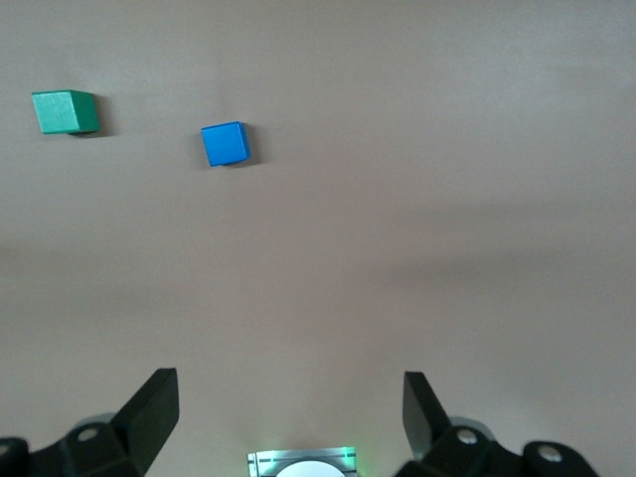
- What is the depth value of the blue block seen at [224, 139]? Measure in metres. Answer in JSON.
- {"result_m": 0.491}
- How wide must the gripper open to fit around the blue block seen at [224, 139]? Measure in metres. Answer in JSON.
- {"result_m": 0.054}
